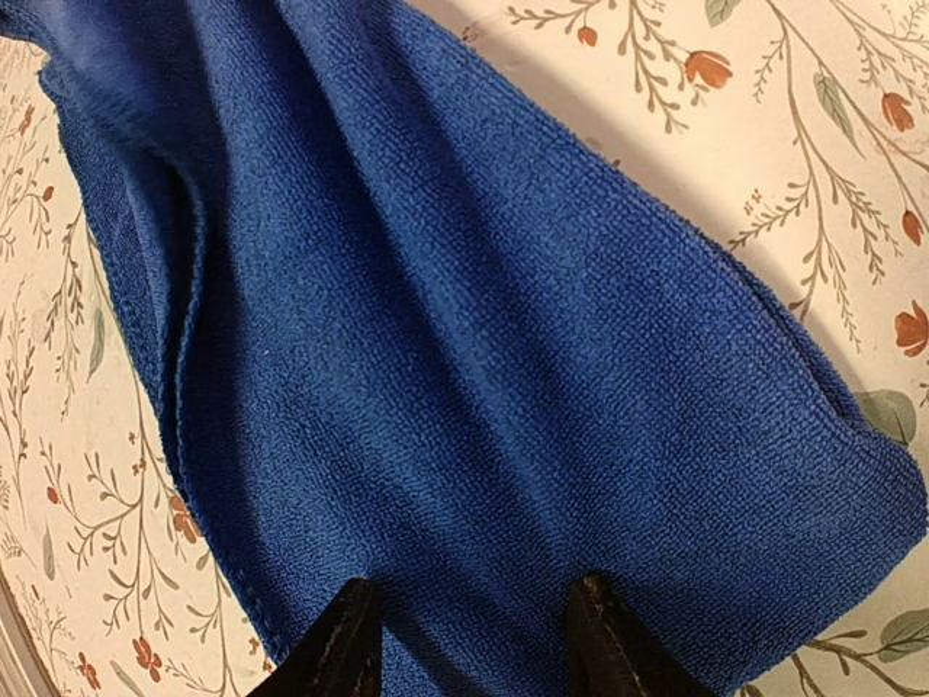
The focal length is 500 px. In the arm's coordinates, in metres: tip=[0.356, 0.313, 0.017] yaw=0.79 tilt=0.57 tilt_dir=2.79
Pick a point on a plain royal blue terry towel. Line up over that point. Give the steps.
Plain royal blue terry towel: at (450, 371)
Going straight down, the gripper lands at: (473, 598)
Error right in the picture ≈ -0.003 m
Error up in the picture ≈ 0.048 m
Picture right, in the arm's axes = (cos(yaw), sin(yaw)) = (cos(0.79), sin(0.79)) = (0.704, 0.710)
Picture up, in the arm's axes = (-sin(yaw), cos(yaw)) = (-0.710, 0.704)
Move = error right × picture right + error up × picture up = -0.003 × (0.704, 0.710) + 0.048 × (-0.710, 0.704) = (-0.036, 0.032) m
Target = tip + move = (0.356, 0.313) + (-0.036, 0.032) = (0.320, 0.345) m
Distance to move = √((-0.036)² + 0.032²) = 0.048 m
Lined up already (within 0.02 m)? 0.048 ≥ 0.02, so no
